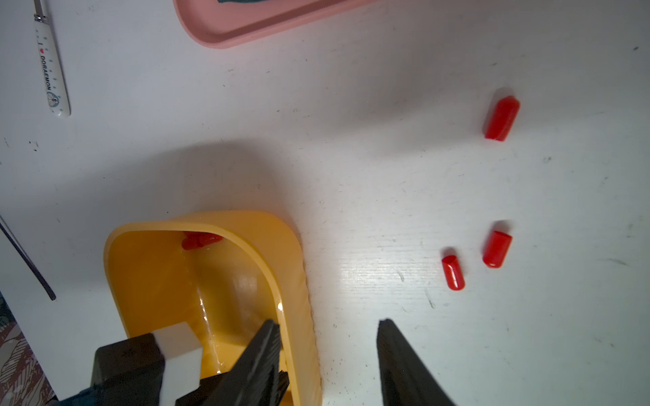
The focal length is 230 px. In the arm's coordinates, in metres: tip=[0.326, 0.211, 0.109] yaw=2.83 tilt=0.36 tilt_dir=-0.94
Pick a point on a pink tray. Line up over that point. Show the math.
Pink tray: at (222, 26)
Going straight down, the gripper lands at: (361, 237)
Offset right in the picture ≈ -0.111 m
Offset up in the picture ≈ 0.150 m
Picture right, in the arm's axes = (cos(yaw), sin(yaw)) = (cos(2.83), sin(2.83)) = (-0.952, 0.307)
Picture up, in the arm's axes = (-sin(yaw), cos(yaw)) = (-0.307, -0.952)
Move = offset right × picture right + offset up × picture up = -0.111 × (-0.952, 0.307) + 0.150 × (-0.307, -0.952) = (0.060, -0.177) m
Goal = tip + move = (0.326, 0.211) + (0.060, -0.177) = (0.386, 0.034) m
Distance to move = √(0.060² + (-0.177)²) = 0.187 m
Lined up to begin with (within 0.02 m)? 0.187 ≥ 0.02, so no
